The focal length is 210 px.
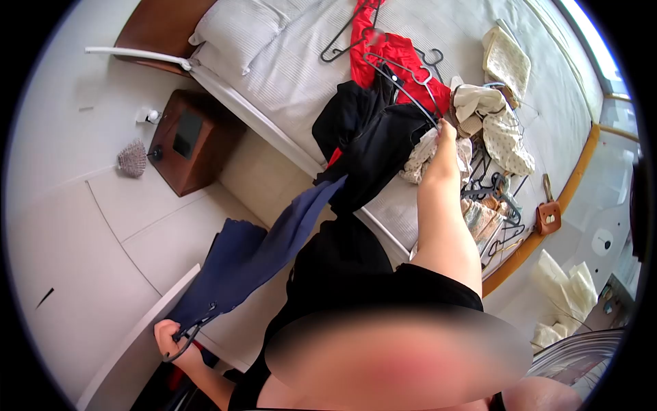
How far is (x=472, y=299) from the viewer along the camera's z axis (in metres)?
0.17

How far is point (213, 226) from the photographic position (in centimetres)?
90.1

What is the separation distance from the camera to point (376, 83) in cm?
62.6

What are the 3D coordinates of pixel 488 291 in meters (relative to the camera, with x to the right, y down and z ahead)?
(1.013, 0.492, 0.931)

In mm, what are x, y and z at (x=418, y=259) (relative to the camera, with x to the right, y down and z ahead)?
(118, 61, 240)

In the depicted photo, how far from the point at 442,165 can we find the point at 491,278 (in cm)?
99.3

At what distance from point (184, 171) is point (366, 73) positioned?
1052mm

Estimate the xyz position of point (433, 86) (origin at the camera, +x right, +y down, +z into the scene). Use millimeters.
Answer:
(405, -469, 604)

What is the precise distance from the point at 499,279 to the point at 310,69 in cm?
146.1

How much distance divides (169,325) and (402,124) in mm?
826

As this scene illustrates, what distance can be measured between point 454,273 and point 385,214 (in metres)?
0.67

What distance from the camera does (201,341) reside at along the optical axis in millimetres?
635

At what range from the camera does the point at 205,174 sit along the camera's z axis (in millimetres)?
1199

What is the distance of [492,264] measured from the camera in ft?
2.70

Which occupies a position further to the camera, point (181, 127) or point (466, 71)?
point (181, 127)

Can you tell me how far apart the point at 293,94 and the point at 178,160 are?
793mm

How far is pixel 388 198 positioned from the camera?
0.82 meters

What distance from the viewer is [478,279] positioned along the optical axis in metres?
0.20

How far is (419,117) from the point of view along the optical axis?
623 millimetres
